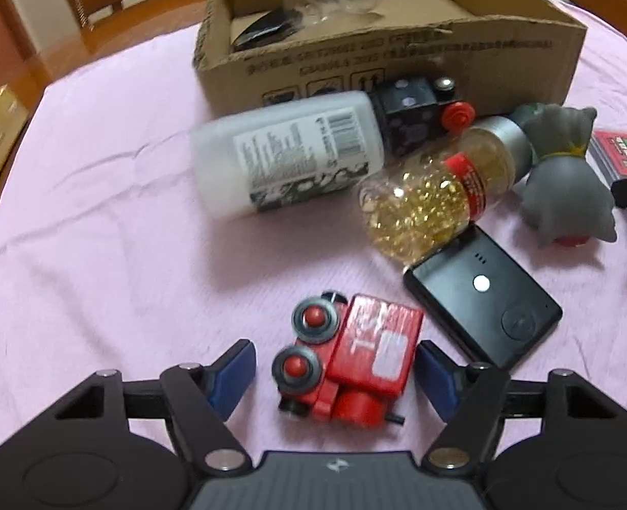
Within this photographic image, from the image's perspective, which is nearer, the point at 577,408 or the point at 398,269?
the point at 577,408

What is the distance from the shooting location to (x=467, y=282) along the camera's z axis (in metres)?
0.163

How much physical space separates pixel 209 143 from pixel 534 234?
16.9 centimetres

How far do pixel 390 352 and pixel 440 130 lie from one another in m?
0.126

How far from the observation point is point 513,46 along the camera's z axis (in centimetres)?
17.9

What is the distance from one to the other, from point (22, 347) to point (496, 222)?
289 mm

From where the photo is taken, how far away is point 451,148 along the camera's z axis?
0.165m

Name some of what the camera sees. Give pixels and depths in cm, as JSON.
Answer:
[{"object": "red toy vehicle", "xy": [349, 365], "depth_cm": 13.0}, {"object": "pink cloth", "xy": [100, 272], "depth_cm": 20.0}, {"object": "cardboard box", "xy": [495, 63], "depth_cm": 18.9}]

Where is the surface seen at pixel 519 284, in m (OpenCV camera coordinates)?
(0.096, 0.014, 0.159)

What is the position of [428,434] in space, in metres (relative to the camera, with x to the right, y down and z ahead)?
(0.046, 0.074, 0.138)

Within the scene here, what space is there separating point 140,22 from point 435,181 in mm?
511

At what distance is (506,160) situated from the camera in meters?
0.166

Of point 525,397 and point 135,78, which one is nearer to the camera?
point 525,397

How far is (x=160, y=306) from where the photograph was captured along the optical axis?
0.184m

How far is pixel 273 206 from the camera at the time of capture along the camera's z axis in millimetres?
187

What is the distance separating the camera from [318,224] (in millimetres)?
200

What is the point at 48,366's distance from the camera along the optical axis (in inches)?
6.73
